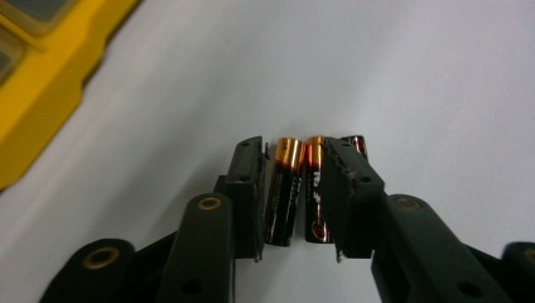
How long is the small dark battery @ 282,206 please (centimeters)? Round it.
5 cm
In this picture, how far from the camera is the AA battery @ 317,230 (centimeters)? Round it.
13 cm
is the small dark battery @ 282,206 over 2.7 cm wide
no
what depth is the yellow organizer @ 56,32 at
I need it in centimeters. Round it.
12 cm
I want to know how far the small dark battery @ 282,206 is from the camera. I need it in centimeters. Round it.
12 cm
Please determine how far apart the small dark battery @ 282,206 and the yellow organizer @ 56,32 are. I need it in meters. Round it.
0.13 m
